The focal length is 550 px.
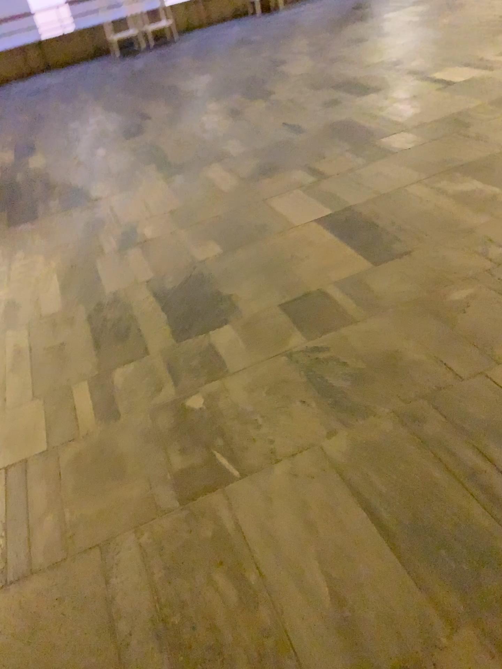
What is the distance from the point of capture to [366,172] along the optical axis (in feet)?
10.5

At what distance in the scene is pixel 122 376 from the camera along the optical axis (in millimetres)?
2080

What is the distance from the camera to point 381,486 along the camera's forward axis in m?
1.45

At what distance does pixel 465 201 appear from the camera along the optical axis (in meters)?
2.65

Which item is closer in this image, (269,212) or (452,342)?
(452,342)

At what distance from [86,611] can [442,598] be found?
0.83 m

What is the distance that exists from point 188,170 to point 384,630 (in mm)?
3316

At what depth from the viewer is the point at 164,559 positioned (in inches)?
55.6

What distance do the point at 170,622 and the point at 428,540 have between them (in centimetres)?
63

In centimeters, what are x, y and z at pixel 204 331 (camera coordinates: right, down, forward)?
(-18, 2, 221)

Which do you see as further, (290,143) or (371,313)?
(290,143)

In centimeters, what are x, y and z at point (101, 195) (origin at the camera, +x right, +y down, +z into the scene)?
(-102, -90, 381)

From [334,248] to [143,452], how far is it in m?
1.32

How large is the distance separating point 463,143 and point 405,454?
7.90 ft

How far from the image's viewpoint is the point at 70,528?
155cm

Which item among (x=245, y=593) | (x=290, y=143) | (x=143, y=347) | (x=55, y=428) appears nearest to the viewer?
(x=245, y=593)

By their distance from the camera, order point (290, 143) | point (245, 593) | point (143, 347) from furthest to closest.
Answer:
point (290, 143)
point (143, 347)
point (245, 593)

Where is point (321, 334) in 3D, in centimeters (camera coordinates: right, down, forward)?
(26, 3, 204)

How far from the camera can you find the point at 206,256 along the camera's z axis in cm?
275

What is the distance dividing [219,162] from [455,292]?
2.31 m

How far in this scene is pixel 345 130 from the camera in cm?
394

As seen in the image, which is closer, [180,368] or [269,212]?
[180,368]

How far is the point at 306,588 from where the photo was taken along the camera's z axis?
1272mm
